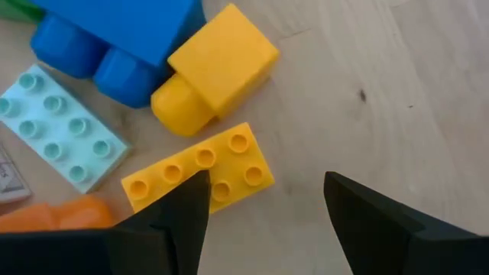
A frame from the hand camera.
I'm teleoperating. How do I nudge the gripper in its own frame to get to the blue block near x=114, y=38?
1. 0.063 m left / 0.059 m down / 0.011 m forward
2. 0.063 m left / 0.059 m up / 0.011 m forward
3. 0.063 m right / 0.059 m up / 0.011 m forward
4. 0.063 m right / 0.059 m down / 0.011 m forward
2. 0.063 m left / 0.059 m up / 0.011 m forward
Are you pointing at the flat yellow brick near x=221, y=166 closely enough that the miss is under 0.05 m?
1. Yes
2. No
1. Yes
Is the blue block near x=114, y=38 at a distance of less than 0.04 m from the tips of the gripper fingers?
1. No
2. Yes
1. No
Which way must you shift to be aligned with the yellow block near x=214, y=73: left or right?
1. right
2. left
2. left
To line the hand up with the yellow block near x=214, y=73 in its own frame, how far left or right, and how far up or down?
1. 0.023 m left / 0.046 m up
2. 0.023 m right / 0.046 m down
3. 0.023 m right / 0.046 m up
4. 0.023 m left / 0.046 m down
1. 0.023 m left / 0.046 m up
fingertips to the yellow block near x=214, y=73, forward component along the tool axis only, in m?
0.006 m.
